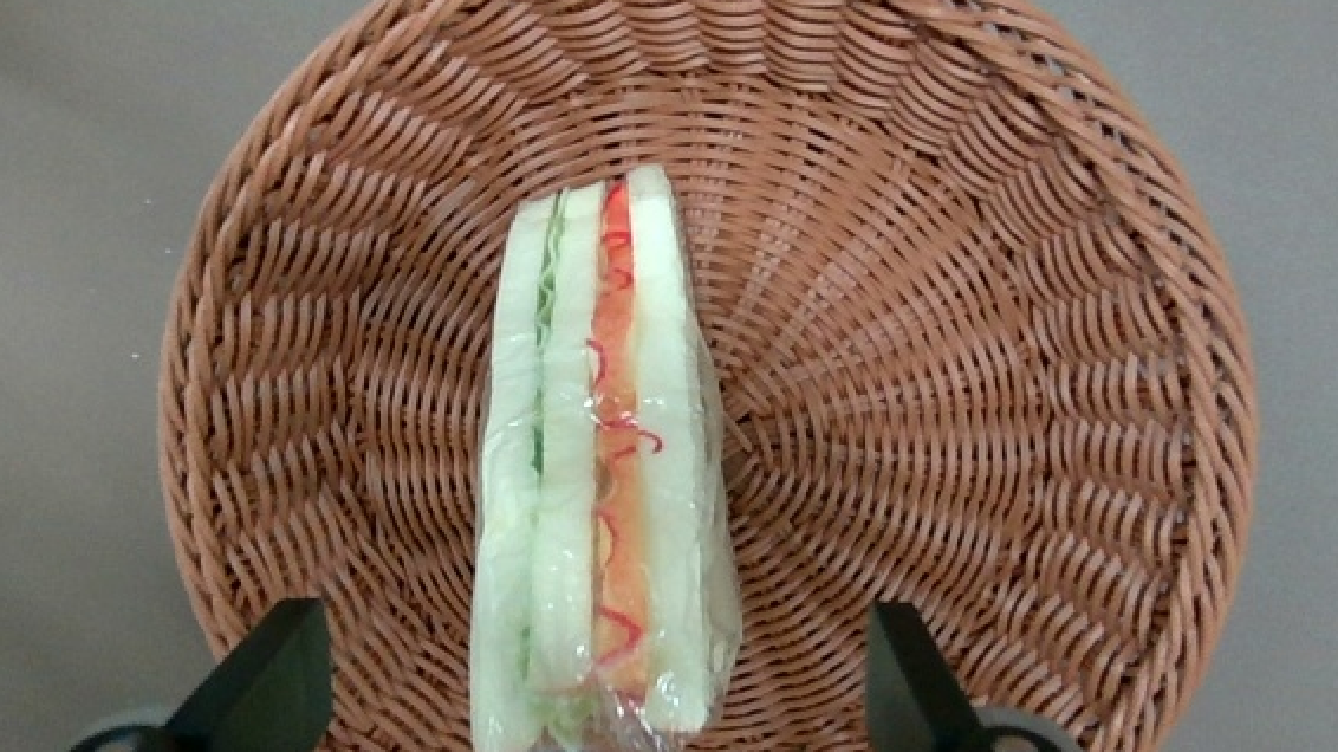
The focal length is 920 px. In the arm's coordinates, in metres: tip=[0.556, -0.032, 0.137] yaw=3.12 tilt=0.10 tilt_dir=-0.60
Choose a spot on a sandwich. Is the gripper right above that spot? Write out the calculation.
Sandwich: at (599, 476)
Going straight down, the gripper lands at: (623, 565)
Gap right in the image ≈ -0.006 m
Gap up in the image ≈ 0.015 m
Image right, in the arm's axes = (cos(yaw), sin(yaw)) = (cos(3.12), sin(3.12)) = (-1.000, 0.022)
Image up, in the arm's axes = (-sin(yaw), cos(yaw)) = (-0.022, -1.000)
Move = gap right · image right + gap up · image up = -0.006 · (-1.000, 0.022) + 0.015 · (-0.022, -1.000) = (0.006, -0.015) m
Target = tip + move = (0.556, -0.032) + (0.006, -0.015) = (0.562, -0.047) m
Length of the move = √(0.006² + (-0.015)²) = 0.016 m
Lined up (within 0.02 m)? 0.016 < 0.02, so yes
